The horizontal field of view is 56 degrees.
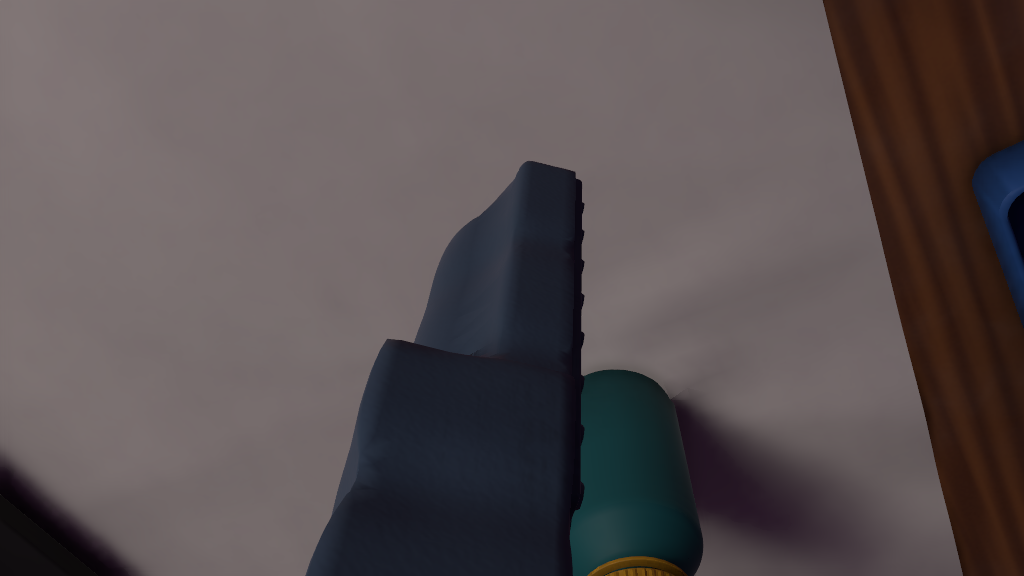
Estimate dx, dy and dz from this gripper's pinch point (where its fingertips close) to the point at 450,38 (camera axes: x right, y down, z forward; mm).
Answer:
(-29, -85, 188)

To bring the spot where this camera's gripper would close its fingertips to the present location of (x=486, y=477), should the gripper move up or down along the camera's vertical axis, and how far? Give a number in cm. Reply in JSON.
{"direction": "down", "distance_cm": 2.0}

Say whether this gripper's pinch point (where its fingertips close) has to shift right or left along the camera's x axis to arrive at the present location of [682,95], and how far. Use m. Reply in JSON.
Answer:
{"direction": "right", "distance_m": 0.055}

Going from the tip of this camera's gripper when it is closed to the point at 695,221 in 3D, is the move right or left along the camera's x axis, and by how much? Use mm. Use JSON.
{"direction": "right", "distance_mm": 65}

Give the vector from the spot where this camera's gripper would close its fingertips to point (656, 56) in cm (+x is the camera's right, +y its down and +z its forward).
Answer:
(4.4, -7.9, 19.2)

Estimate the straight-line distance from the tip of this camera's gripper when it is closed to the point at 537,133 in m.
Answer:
0.21

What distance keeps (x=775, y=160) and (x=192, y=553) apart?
341mm

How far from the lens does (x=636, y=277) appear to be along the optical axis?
392 millimetres

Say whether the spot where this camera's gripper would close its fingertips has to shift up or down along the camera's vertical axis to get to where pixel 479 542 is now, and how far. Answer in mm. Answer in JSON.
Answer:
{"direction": "down", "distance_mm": 24}

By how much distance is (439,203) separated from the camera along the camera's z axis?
37.5 centimetres

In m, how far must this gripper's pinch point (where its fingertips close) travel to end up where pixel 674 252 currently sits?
0.24

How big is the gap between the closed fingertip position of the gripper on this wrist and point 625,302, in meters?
0.25

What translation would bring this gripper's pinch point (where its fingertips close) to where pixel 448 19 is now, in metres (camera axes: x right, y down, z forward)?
(-0.030, -0.090, 0.185)

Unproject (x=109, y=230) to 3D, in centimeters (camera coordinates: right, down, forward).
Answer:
(-16.1, -2.3, 38.2)

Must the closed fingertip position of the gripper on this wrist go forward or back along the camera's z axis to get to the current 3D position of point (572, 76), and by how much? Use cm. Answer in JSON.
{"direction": "forward", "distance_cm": 19.6}

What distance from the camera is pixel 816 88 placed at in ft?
1.14

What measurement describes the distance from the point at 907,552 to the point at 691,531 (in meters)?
0.18

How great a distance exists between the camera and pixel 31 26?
13.23 inches

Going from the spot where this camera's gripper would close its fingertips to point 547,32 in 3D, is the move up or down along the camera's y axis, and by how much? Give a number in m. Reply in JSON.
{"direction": "up", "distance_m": 0.086}

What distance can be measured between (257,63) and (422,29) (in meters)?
0.06
